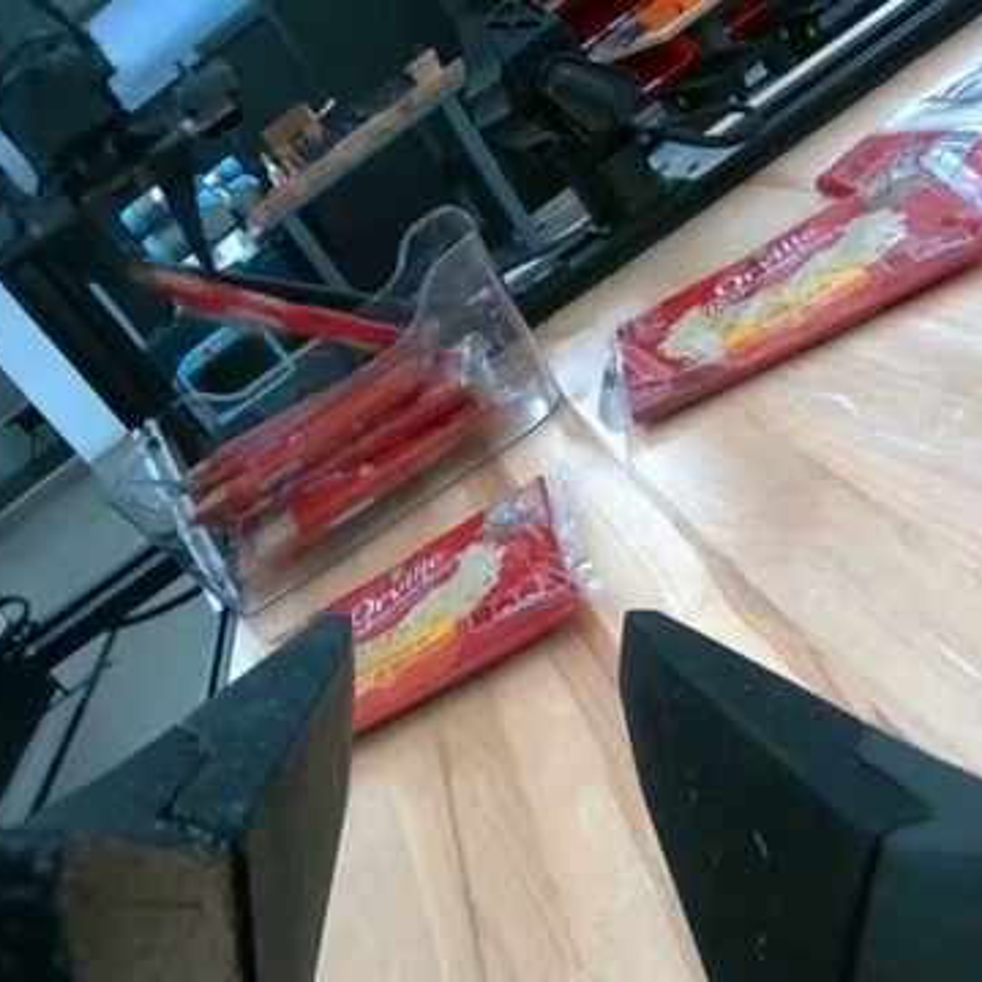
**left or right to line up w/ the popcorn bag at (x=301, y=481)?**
left

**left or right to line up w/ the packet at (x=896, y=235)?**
right

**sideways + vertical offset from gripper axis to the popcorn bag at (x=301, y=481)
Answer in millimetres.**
left by 66 millimetres; down by 111 millimetres

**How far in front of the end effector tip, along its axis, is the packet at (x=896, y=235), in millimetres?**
286 millimetres

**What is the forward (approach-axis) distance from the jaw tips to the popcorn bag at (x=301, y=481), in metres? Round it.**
0.37 metres

